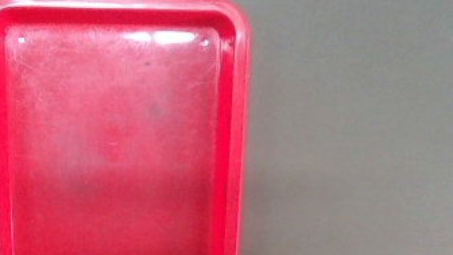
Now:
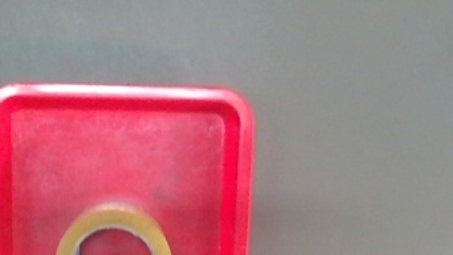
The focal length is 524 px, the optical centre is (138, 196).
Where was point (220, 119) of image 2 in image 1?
[215, 33]
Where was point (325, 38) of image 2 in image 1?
out of view
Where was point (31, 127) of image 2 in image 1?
[26, 41]
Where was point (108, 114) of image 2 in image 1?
[103, 28]
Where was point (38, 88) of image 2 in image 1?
[31, 0]
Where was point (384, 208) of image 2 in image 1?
[379, 124]
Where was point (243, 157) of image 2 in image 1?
[238, 70]
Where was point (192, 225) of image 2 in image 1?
[187, 142]
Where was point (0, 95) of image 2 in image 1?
out of view
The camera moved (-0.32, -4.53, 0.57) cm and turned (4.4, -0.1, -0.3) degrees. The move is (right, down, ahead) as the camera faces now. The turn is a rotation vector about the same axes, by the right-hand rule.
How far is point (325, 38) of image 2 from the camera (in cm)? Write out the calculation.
Same point in image 1: out of view, so can't triangulate
Depth by eye ≈ 52.5 cm
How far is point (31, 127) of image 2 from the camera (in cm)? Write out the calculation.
Same point in image 1: (26, 41)
Lens distortion: small
Corrected for the turn = (26, 41) rotated by (-4.4, 0.1, 0.3) degrees = (30, 83)
Disparity in y = 83 - 127 = -44 px
Pixels from centre = 83 - 196 = -113 px
Depth = (focal length × move down - pixels from centre × move ahead) / disparity = (524 × (-4.53) - (-113) × 0.57) / (-44) = (-2373.72 - (-64.41)) / (-44) = -2309.31 / (-44) = 52.5 cm
